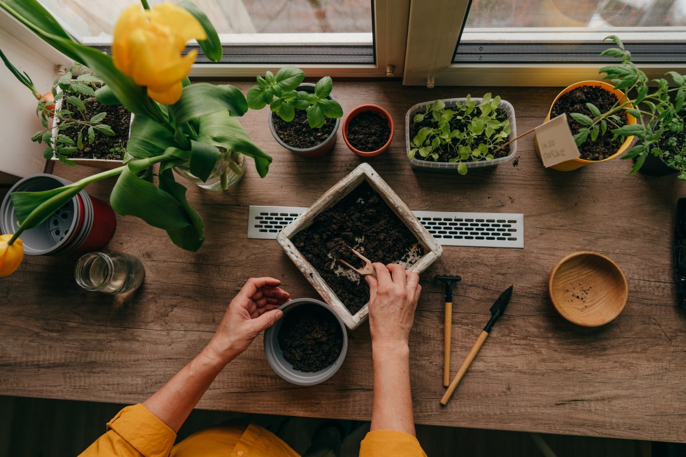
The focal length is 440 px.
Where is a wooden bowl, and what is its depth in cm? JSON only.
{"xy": [587, 288], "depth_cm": 66.9}
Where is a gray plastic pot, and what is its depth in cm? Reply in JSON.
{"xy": [287, 366], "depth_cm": 63.1}
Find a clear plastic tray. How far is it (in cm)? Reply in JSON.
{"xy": [454, 164], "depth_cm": 65.3}
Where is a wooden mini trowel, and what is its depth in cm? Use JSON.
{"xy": [479, 342], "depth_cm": 66.1}
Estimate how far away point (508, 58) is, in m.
0.69
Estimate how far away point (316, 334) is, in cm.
63.6
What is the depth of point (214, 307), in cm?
70.5
